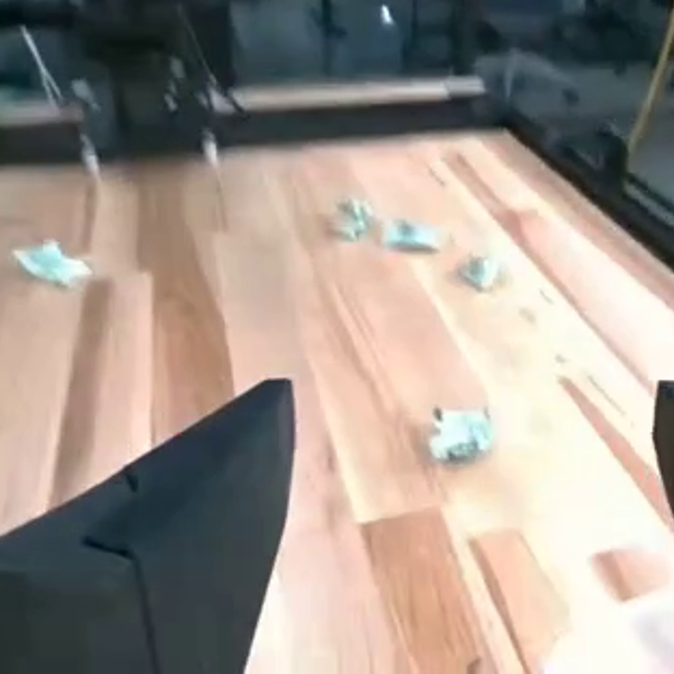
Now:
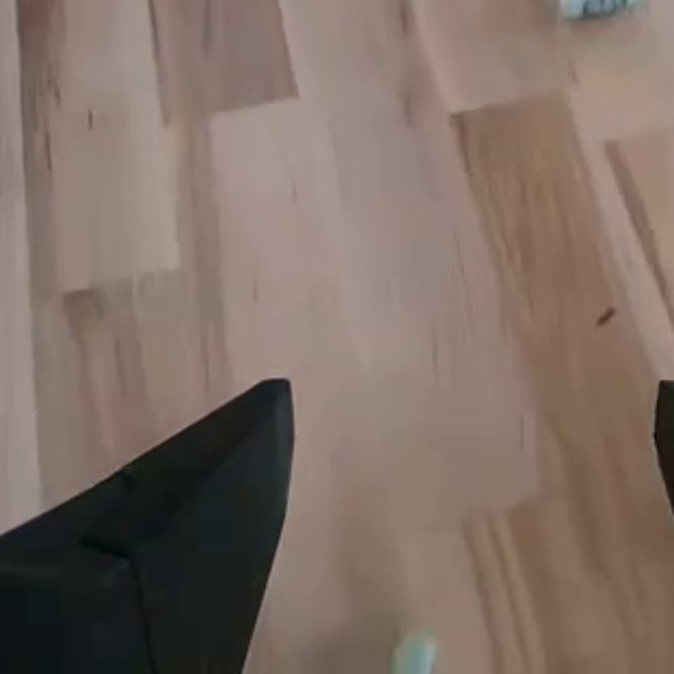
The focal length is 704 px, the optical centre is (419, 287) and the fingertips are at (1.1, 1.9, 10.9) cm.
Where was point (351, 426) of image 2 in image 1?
out of view
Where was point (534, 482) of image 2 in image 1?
out of view
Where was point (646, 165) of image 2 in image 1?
[499, 554]
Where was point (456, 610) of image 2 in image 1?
out of view
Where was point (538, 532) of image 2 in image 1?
out of view
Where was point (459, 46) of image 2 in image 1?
[366, 478]
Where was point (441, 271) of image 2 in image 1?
[350, 633]
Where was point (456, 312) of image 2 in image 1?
[361, 664]
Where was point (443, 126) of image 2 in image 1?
[355, 532]
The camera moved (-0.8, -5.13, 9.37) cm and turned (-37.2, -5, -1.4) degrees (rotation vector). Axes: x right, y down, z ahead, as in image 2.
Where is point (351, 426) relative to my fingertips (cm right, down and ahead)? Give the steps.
Match in image 1: out of view, so can't triangulate
Depth by eye ≈ 18.5 cm
Right of the camera = (x − centre x) × depth ÷ focal length = (351 − 419) × 18.5 ÷ 704 = -1.8 cm
Down from the camera = (y − centre y) × depth ÷ focal length = (426 − 287) × 18.5 ÷ 704 = 3.7 cm
From the fingertips = (right, down, depth) − fingertips = (-1.8, 3.7, 18.5) − (1.1, 1.9, 10.9) = (-2.9, 1.8, 7.6) cm
Between the fingers? no
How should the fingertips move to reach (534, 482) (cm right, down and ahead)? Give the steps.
Match in image 1: out of view, so can't triangulate
Depth by eye ≈ 17.9 cm
Right of the camera = (x − centre x) × depth ÷ focal length = (534 − 419) × 17.9 ÷ 704 = 2.9 cm
Down from the camera = (y − centre y) × depth ÷ focal length = (482 − 287) × 17.9 ÷ 704 = 5.0 cm
From the fingertips = (right, down, depth) − fingertips = (2.9, 5.0, 17.9) − (1.1, 1.9, 10.9) = (1.8, 3.1, 7.0) cm
Between the fingers? no
